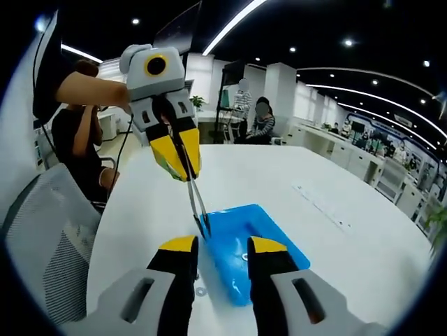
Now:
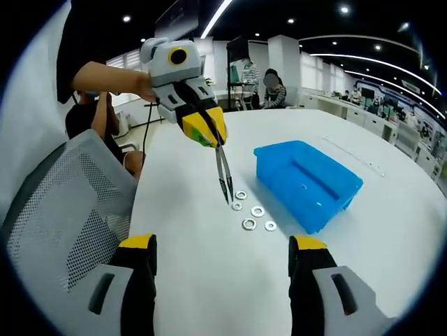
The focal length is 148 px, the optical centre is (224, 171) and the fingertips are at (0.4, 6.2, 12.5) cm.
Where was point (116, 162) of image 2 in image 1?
[82, 195]
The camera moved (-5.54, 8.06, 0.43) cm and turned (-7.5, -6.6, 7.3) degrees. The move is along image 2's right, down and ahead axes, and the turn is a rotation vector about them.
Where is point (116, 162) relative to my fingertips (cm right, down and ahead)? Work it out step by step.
Match in image 1: (82, 195)
Lens distortion: too large to triangulate
Estimated depth ≈ 24.3 cm
Right of the camera ≈ -21.8 cm
Down from the camera ≈ -1.8 cm
From the fingertips = (right, down, depth) − fingertips = (-21.8, -1.8, 24.3) − (0.4, 6.2, 12.5) = (-22.2, -8.0, 11.8) cm
Between the fingers? no
